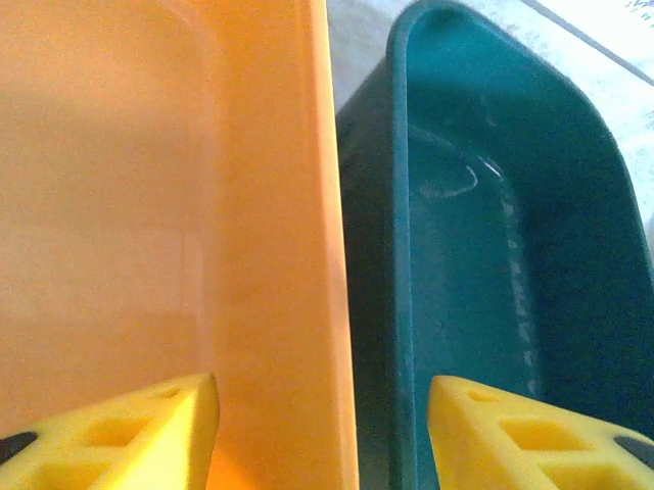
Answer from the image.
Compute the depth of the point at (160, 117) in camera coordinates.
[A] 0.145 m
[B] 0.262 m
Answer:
A
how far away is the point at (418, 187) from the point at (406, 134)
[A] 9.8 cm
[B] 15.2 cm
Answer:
A
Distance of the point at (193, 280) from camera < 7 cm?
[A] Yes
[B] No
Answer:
B
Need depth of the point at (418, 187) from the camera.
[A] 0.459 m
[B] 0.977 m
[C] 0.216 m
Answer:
C
